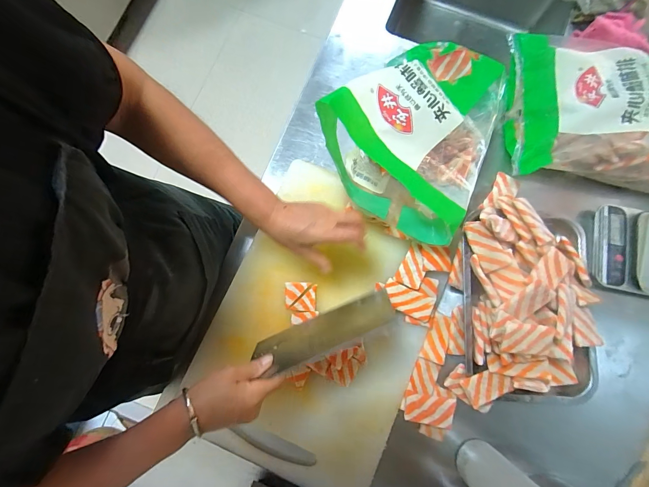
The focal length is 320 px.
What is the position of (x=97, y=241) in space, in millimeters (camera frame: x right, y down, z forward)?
(-186, -1, 259)

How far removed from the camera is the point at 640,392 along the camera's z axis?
541 millimetres

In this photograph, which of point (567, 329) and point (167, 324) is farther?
point (567, 329)

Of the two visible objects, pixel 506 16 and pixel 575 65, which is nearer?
pixel 575 65

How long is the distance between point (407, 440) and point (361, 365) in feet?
0.781

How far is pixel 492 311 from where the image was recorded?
0.474m

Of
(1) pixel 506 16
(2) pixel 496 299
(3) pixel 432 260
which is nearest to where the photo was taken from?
(2) pixel 496 299

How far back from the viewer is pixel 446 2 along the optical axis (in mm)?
882

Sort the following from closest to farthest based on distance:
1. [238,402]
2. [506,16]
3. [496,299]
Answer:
[238,402] → [496,299] → [506,16]

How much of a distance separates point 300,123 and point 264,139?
138.2 cm

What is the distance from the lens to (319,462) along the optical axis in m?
0.489

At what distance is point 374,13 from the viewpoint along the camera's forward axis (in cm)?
71.6

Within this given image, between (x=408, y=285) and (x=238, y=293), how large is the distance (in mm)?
279

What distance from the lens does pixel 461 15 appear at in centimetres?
85.4

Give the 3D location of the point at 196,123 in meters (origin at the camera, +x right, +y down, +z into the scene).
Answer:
(-0.144, -0.135, 0.356)

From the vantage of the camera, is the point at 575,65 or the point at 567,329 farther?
the point at 575,65

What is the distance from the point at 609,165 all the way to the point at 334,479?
26.71 inches

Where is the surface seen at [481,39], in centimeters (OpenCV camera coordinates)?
(43.0, -55.8, 86.4)

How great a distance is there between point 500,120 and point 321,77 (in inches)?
13.84

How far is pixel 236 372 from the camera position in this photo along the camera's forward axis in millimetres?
375

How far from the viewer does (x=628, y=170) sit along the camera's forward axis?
20.99 inches

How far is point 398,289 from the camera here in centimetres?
51.1

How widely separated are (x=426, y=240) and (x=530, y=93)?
1.148ft
